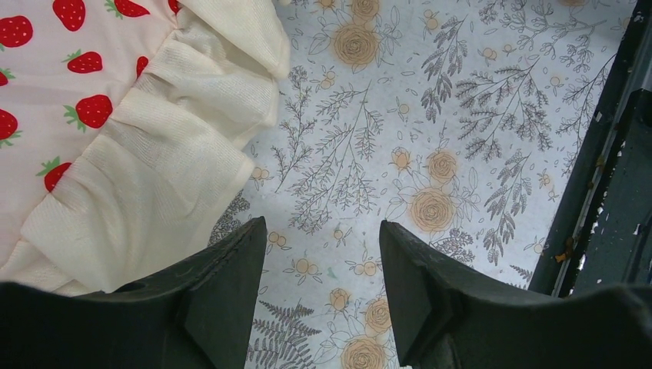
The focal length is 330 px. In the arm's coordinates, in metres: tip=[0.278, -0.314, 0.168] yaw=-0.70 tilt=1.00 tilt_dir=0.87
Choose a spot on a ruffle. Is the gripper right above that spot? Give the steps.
Ruffle: pixel (125, 218)
Where the gripper would land: (325, 229)
Gap right in the image: about -0.091 m
Gap up in the image: about 0.004 m
Image right, in the arm's axes = (cos(yaw), sin(yaw)) = (cos(-0.70), sin(-0.70)) = (0.765, -0.644)
Image up, in the arm's axes = (-sin(yaw), cos(yaw)) = (0.644, 0.765)
Move = gap right * image right + gap up * image up = -0.091 * (0.765, -0.644) + 0.004 * (0.644, 0.765) = (-0.067, 0.062) m
New position = tip + move = (0.278, -0.314) + (-0.067, 0.062) = (0.211, -0.252) m
Length of the move = sqrt((-0.067)^2 + 0.062^2) = 0.091 m
Lined up (within 0.02 m)? 0.091 >= 0.02, so no
